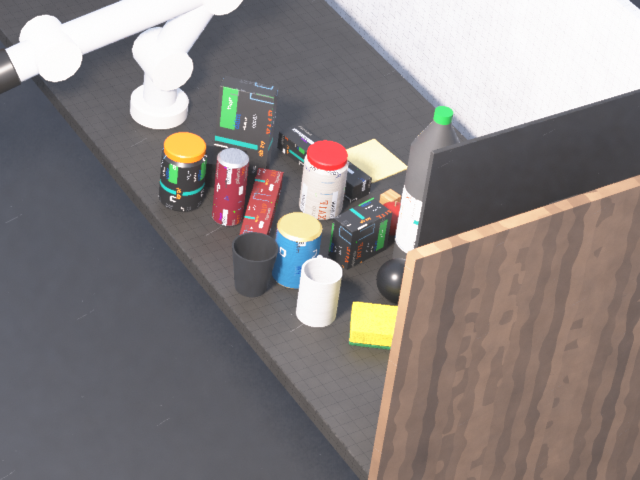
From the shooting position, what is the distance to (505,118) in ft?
12.716

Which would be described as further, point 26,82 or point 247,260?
point 26,82

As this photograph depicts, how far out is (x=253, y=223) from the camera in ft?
11.527

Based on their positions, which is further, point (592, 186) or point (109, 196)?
point (109, 196)

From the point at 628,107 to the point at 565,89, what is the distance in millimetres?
489

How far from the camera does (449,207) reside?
3.116 metres

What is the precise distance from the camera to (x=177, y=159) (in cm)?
350.2

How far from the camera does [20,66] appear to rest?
3.514 metres

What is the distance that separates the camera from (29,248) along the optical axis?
4.613 meters

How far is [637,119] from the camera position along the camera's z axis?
323.7 cm

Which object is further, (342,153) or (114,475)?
(114,475)

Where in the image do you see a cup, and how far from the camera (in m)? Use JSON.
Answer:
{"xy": [253, 262], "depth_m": 3.361}

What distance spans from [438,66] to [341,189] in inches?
21.86

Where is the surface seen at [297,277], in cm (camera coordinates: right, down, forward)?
(-3.7, 6.2, 343.0)

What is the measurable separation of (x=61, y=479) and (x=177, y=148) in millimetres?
892

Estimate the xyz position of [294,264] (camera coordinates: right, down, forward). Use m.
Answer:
(-0.042, 0.040, 3.412)

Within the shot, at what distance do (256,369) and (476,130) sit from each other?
0.771 m

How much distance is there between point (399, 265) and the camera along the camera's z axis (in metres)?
3.413
